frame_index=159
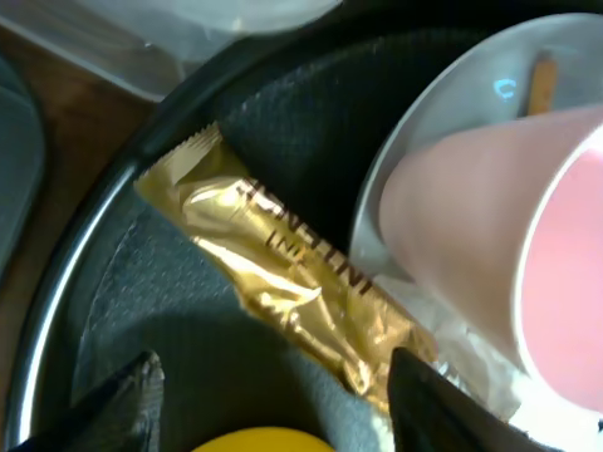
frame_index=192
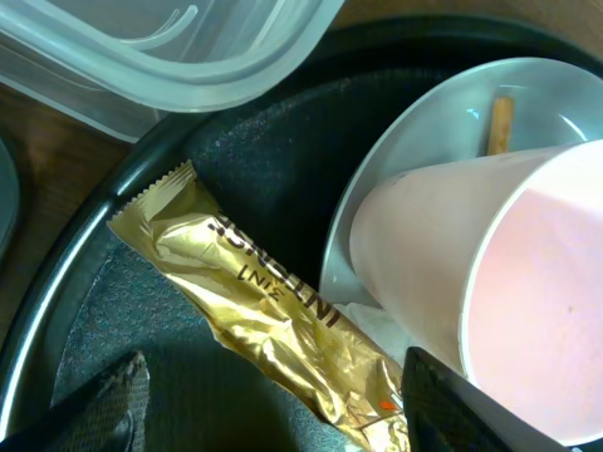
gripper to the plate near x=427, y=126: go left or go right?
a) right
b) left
a) right

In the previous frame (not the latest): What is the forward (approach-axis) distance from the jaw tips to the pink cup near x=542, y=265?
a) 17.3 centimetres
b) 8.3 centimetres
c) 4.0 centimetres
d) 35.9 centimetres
c) 4.0 centimetres

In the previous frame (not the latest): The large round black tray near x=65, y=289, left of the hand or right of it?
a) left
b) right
a) left

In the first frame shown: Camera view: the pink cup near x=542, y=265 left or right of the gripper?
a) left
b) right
b) right

